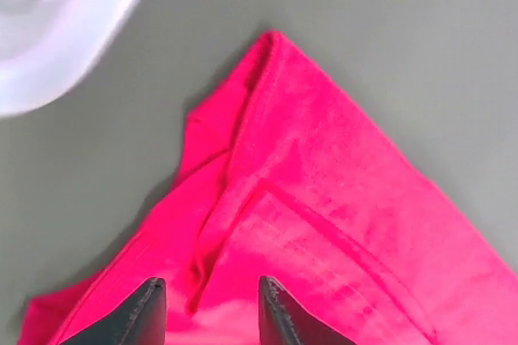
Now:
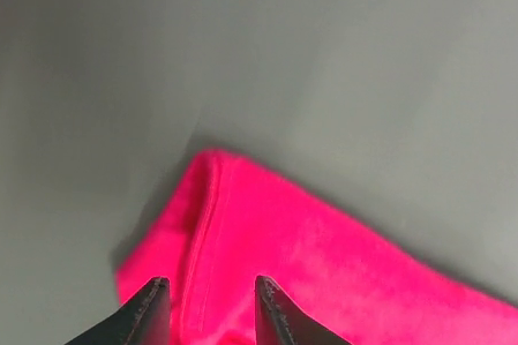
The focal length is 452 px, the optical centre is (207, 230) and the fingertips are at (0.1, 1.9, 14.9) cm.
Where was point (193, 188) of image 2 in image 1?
[251, 67]
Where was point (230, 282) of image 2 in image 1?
[272, 142]
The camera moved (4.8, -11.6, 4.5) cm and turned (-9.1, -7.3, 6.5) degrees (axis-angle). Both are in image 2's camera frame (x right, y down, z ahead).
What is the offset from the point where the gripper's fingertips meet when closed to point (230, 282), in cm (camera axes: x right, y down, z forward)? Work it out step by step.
Same point in image 1: (272, 142)
Lens distortion: small
Without the rotation = (272, 142) rotated by (9.1, 7.3, -6.5) degrees = (321, 50)
Shift in y = 50 − 282 = -232 px
Pixels from centre = 50 − 230 = -180 px
Depth = (focal length × move down − pixels from centre × move ahead) ÷ shift = (452 × (-11.6) − (-180) × 4.5) ÷ (-232) = (-5243.2 − (-810)) ÷ (-232) = -4433.2 ÷ (-232) = 19.1 cm
Right of the camera = (x − centre x) × depth ÷ focal length = (230 − 207) × 19.1 ÷ 452 = 1.0 cm
Down from the camera = (y − centre y) × depth ÷ focal length = (282 − 230) × 19.1 ÷ 452 = 2.2 cm
Offset = (right, down, depth) − fingertips = (1.0, 2.2, 19.1) − (0.1, 1.9, 14.9) = (0.9, 0.3, 4.2) cm
Between the fingers? no
